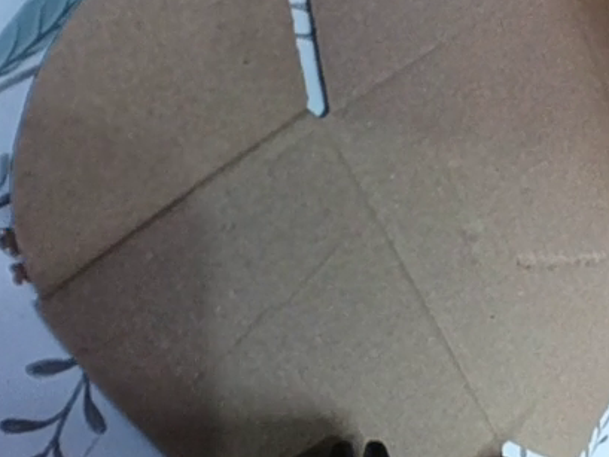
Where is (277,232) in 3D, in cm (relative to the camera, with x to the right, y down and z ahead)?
(-0.5, 0.1, 8.9)

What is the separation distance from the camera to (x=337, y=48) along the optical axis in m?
0.094

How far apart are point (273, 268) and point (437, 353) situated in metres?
0.046

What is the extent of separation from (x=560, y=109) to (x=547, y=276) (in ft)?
0.162

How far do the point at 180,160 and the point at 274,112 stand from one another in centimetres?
1.9

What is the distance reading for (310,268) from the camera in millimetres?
93

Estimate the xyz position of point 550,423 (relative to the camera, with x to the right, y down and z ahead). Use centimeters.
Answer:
(7.4, 6.1, 13.6)

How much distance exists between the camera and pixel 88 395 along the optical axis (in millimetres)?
75

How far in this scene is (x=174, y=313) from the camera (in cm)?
8.1

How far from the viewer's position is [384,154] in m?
0.100

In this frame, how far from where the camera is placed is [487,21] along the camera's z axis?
0.378 feet

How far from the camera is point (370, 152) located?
99 mm

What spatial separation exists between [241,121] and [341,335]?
0.044 meters

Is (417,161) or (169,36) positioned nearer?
(169,36)

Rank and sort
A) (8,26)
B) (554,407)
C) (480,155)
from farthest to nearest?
(554,407) > (480,155) > (8,26)

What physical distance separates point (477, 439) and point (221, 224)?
8.7 cm

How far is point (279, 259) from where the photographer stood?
0.089 meters

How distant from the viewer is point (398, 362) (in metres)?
0.104

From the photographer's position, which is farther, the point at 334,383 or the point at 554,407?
the point at 554,407

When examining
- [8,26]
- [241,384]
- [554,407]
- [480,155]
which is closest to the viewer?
[8,26]

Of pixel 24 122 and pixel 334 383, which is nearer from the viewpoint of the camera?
pixel 24 122

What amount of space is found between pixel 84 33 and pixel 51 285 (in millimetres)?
39

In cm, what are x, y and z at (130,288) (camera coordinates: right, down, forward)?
(-2.8, 1.0, 7.7)
